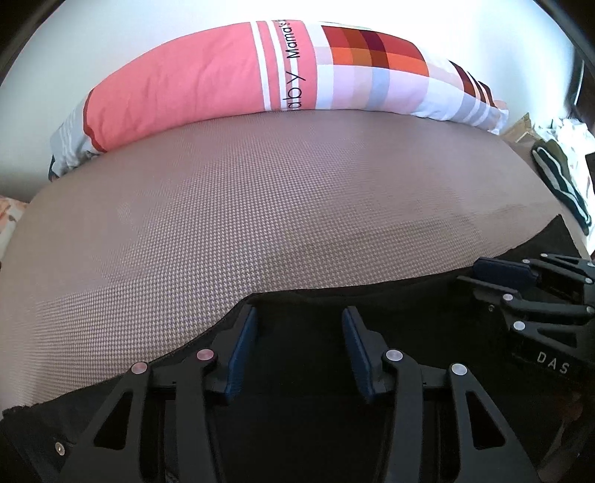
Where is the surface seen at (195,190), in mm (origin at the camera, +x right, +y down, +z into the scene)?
(-101, -60, 203)

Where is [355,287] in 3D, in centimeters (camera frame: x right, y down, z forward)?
(3.8, 2.4, 14.8)

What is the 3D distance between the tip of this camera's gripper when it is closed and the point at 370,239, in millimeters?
88

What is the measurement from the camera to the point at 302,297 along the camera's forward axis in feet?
0.440

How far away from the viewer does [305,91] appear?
0.261m

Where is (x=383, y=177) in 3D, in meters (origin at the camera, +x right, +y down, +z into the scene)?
(0.089, -0.079, 0.222)

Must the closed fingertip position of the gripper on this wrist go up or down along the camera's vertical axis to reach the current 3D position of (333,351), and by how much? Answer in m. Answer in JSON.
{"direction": "down", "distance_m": 0.022}

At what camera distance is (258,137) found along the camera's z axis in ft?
0.832

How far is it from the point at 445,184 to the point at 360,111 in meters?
0.185

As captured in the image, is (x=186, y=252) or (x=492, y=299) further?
(x=186, y=252)

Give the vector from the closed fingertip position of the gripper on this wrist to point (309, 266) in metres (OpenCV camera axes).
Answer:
(0.008, -0.024, 0.034)

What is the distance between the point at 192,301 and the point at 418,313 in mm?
155

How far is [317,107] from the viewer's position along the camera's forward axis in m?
0.294

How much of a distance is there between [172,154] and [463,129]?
538mm

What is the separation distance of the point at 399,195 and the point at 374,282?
104 millimetres

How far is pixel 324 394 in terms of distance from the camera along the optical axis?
0.110m

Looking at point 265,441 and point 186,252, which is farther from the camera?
point 186,252

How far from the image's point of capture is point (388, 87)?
264 mm

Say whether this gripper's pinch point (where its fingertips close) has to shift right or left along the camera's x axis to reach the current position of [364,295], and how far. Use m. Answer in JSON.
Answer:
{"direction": "right", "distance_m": 0.042}

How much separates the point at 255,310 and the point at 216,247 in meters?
0.076

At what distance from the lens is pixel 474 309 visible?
136 millimetres

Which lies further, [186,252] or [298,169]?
[298,169]

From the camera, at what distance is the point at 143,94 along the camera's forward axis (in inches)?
8.33

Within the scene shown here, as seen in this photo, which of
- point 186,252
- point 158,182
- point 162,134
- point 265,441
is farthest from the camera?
point 162,134

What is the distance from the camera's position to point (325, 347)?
0.121 m

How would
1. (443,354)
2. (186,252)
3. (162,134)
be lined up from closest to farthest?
(443,354) < (186,252) < (162,134)

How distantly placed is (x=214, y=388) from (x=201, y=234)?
13.7cm
